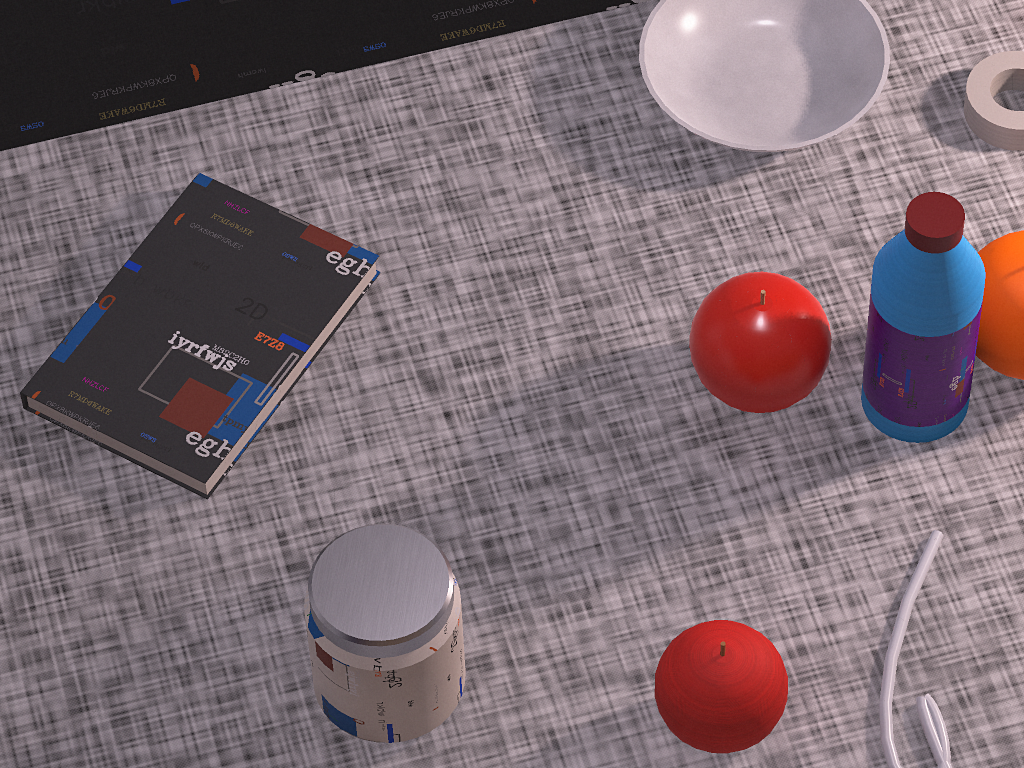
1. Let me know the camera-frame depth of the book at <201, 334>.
Approx. 2.06 m
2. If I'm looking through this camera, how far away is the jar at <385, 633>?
Approx. 1.85 m
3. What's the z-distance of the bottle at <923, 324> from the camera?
Approx. 1.94 m
